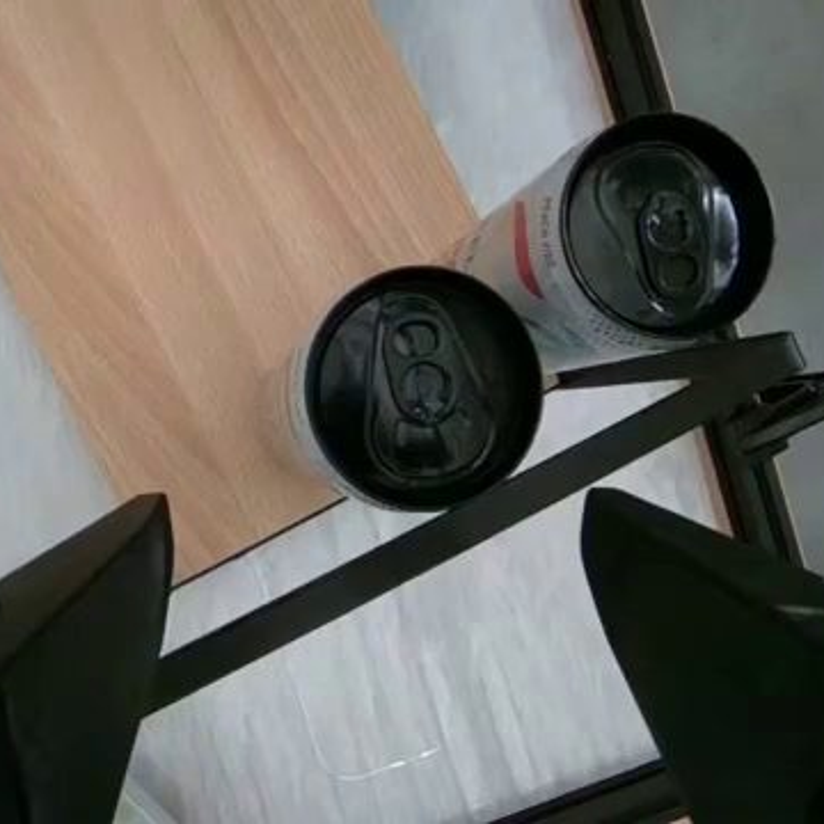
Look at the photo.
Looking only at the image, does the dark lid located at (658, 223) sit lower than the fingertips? no
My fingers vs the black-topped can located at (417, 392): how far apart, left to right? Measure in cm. 1.5 to the right
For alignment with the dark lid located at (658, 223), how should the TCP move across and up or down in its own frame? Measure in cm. 7.3 to the right / 3.6 up
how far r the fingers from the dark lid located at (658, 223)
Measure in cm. 11.6
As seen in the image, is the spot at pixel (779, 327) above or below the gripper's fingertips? above
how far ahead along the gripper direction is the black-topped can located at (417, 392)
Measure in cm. 5.9
